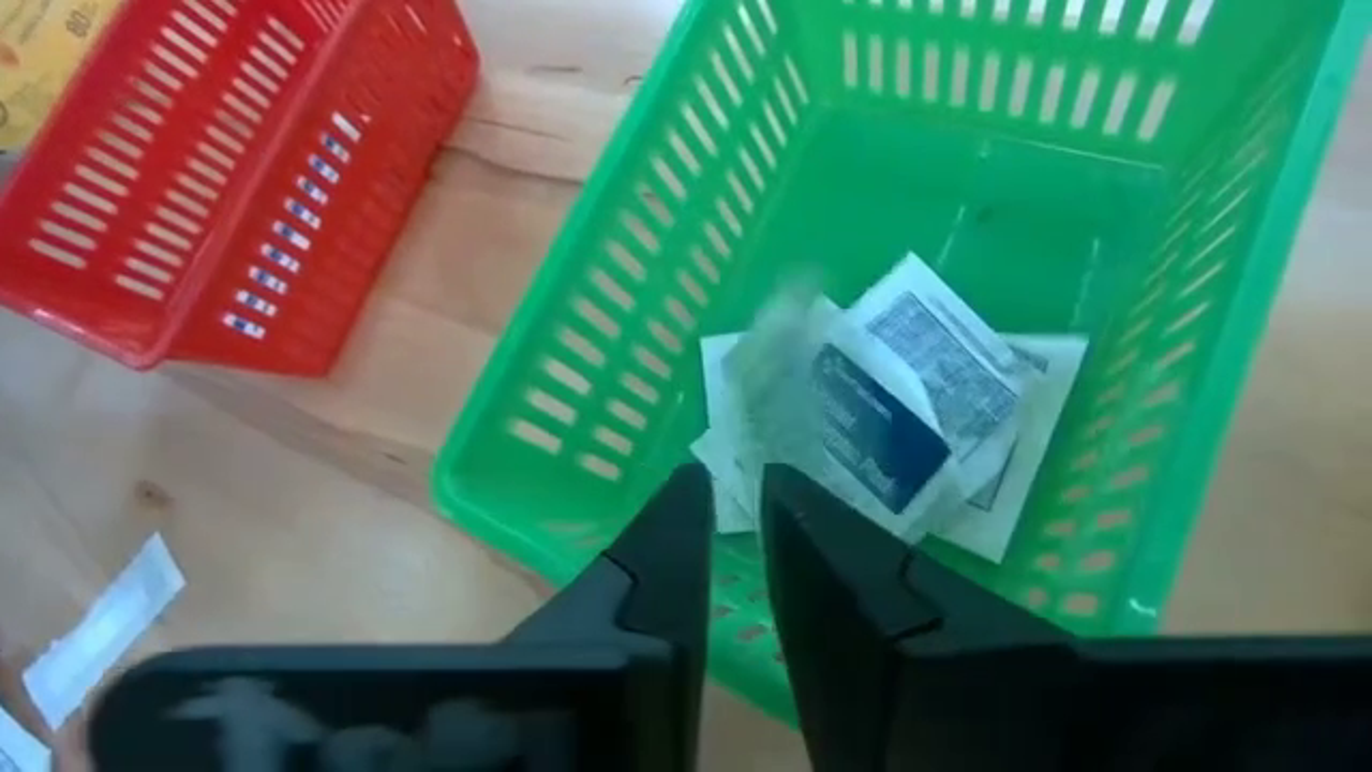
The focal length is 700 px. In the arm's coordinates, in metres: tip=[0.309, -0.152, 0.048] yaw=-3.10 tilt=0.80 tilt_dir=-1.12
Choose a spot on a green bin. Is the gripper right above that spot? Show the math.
Green bin: at (1068, 142)
Spot straight below the gripper: (820, 547)
Offset right in the picture ≈ 0.065 m
Offset up in the picture ≈ 0.089 m
Picture right, in the arm's axes = (cos(yaw), sin(yaw)) = (cos(-3.10), sin(-3.10)) = (-0.999, -0.042)
Picture up, in the arm's axes = (-sin(yaw), cos(yaw)) = (0.042, -0.999)
Move = offset right × picture right + offset up × picture up = 0.065 × (-0.999, -0.042) + 0.089 × (0.042, -0.999) = (-0.061, -0.092) m
Target = tip + move = (0.309, -0.152) + (-0.061, -0.092) = (0.248, -0.244) m
Distance to move = √((-0.061)² + (-0.092)²) = 0.110 m
Lined up (within 0.02 m)? 0.110 ≥ 0.02, so no
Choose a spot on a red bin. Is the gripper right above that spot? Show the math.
Red bin: at (217, 183)
Spot straight below the gripper: (820, 547)
Offset right in the picture ≈ -0.213 m
Offset up in the picture ≈ 0.140 m
Picture right, in the arm's axes = (cos(yaw), sin(yaw)) = (cos(-3.10), sin(-3.10)) = (-0.999, -0.042)
Picture up, in the arm's axes = (-sin(yaw), cos(yaw)) = (0.042, -0.999)
Move = offset right × picture right + offset up × picture up = -0.213 × (-0.999, -0.042) + 0.140 × (0.042, -0.999) = (0.219, -0.131) m
Target = tip + move = (0.309, -0.152) + (0.219, -0.131) = (0.528, -0.283) m
Distance to move = √(0.219² + (-0.131)²) = 0.255 m
Lined up (within 0.02 m)? 0.255 ≥ 0.02, so no
